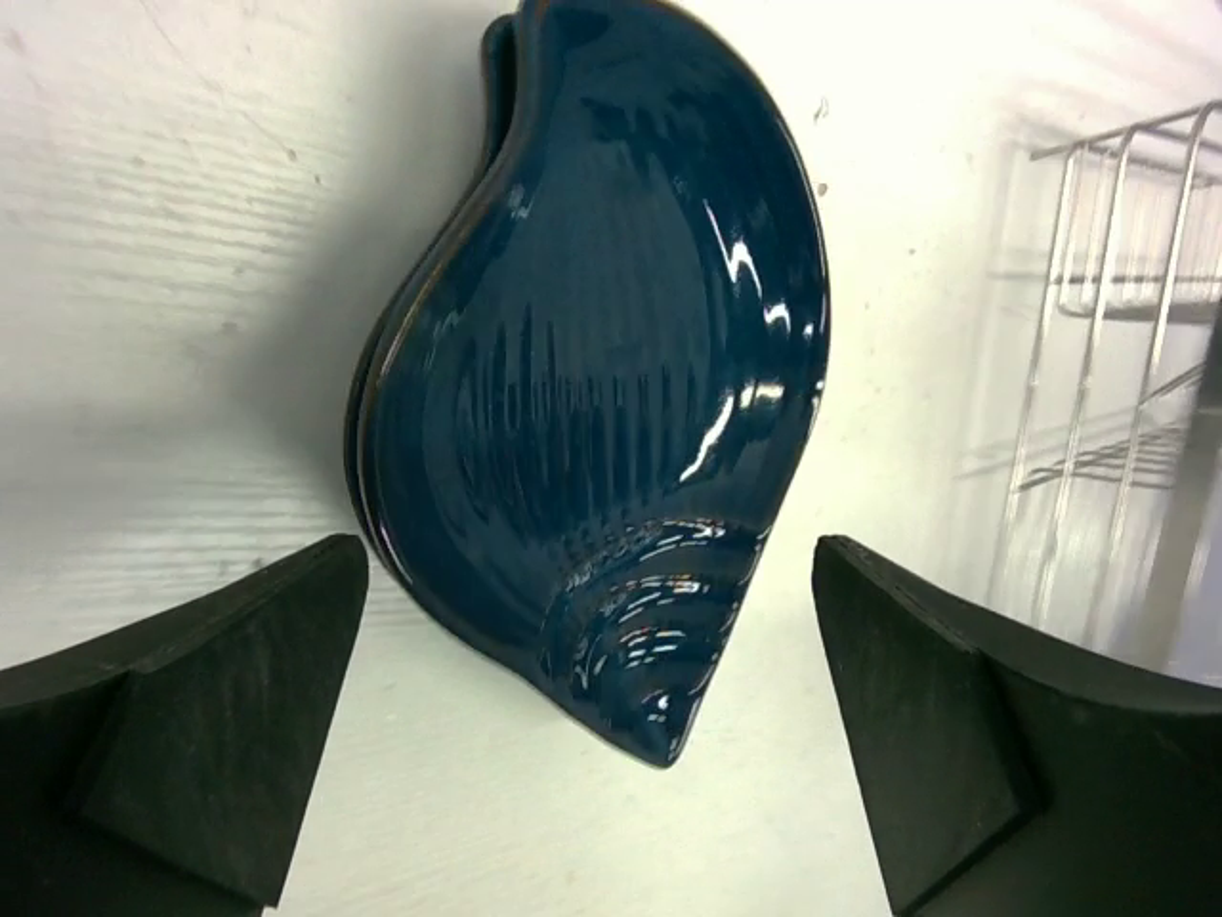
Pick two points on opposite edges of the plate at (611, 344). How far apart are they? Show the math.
Actual size ≈ 16.6 cm
Edge pixels: (484, 654), (723, 42)
Size in pixels = √((723 - 484)² + (654 - 42)²) = 657 px
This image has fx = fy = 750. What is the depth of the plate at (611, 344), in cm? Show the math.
Depth = focal length × actual size / size in pixels = 750 × 16.6 / 657 = 18.9 cm
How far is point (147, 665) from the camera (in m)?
0.08
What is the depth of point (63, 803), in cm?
6.9
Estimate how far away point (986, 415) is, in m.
0.41
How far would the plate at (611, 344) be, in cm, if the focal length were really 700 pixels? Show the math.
Depth = focal length × actual size / size in pixels = 700 × 16.6 / 657 = 17.7 cm
